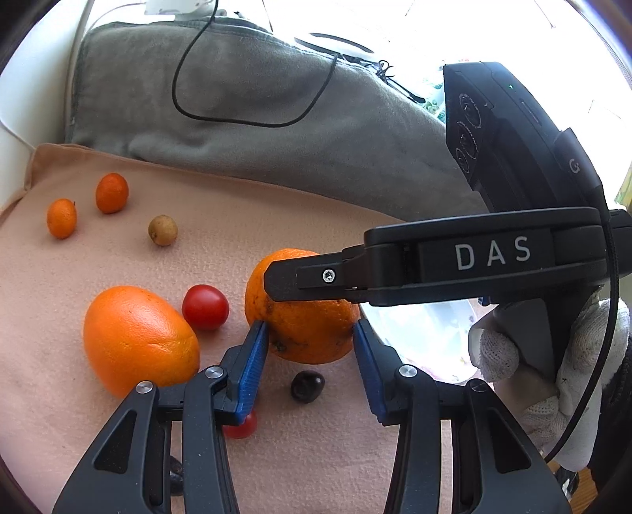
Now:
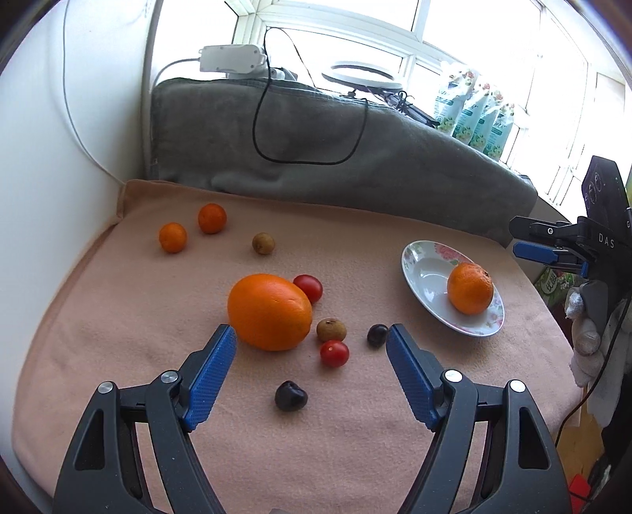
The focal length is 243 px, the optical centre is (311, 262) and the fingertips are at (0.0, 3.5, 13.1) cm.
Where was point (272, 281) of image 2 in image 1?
[132, 305]
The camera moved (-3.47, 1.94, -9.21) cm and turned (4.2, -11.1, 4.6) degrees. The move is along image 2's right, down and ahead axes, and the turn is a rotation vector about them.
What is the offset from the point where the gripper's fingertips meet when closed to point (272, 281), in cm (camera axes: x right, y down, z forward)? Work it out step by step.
Same point in image 1: (132, 305)
Lens distortion: too large to triangulate
Estimated depth ≈ 19.7 cm
Right of the camera = (x − centre x) × depth ÷ focal length = (272 − 311) × 19.7 ÷ 243 = -3.2 cm
Down from the camera = (y − centre y) × depth ÷ focal length = (281 − 262) × 19.7 ÷ 243 = 1.5 cm
From the fingertips = (right, down, depth) − fingertips = (-3.2, 1.5, 19.7) − (0.0, 3.5, 13.1) = (-3.2, -2.0, 6.6) cm
If I closed now, would that point be between the fingertips? no
